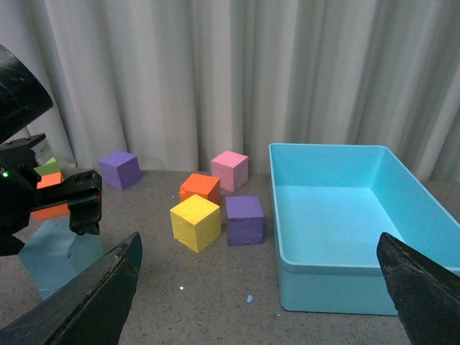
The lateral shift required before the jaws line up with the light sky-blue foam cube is 8 in left.
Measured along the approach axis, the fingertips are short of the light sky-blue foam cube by 6 in.
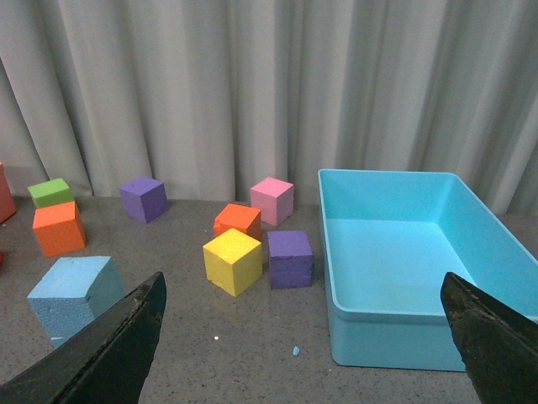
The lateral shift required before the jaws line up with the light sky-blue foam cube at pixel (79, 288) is 8 in left.
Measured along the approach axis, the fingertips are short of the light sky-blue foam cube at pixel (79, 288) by 6 in.
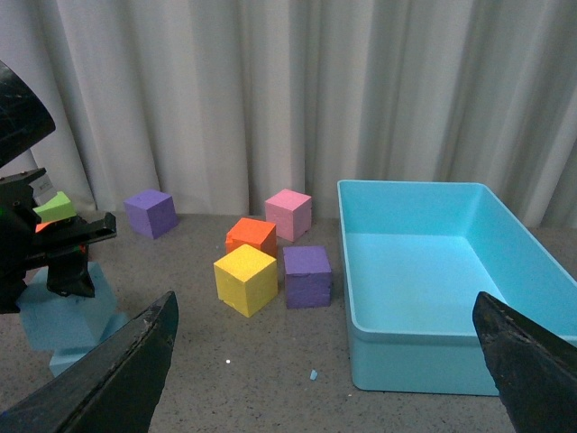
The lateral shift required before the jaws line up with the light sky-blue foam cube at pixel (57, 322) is 8 in left.
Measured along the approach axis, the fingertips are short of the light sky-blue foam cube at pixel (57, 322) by 6 in.
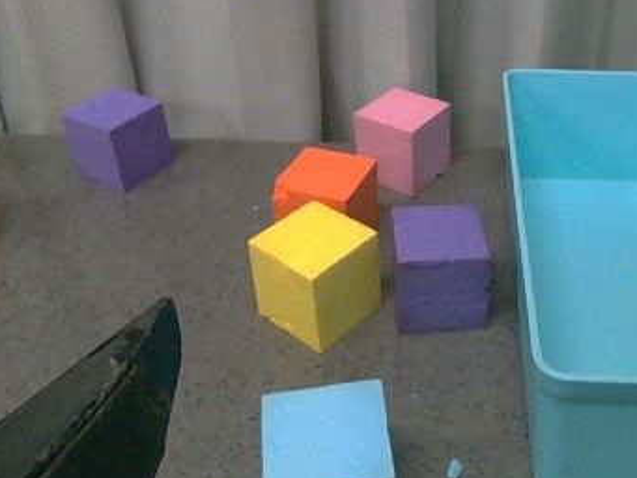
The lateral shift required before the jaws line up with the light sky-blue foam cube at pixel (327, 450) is 2 in left.
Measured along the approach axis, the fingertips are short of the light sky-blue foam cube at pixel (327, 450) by 6 in.
